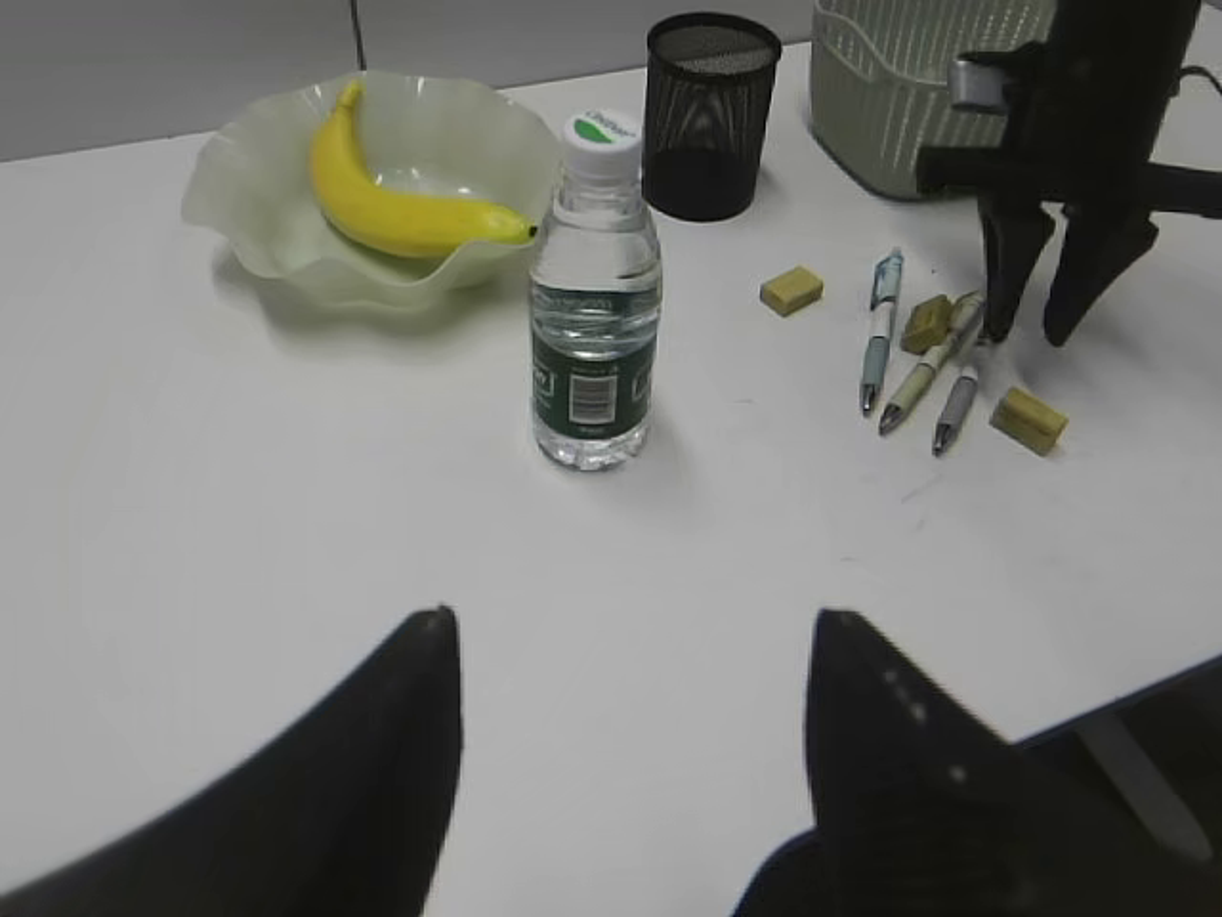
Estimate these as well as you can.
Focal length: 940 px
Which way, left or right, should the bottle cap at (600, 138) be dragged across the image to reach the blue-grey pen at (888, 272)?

right

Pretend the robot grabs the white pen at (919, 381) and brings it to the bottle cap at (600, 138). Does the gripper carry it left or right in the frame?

left

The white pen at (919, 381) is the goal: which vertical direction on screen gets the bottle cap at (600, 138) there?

down

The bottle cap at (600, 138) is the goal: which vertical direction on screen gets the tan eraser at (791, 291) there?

up

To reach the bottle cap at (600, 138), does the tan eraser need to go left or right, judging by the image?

left

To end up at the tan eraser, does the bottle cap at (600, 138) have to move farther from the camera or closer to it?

farther

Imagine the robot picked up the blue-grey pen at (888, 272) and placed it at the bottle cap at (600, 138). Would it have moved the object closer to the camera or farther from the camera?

closer

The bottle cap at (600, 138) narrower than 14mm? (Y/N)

N

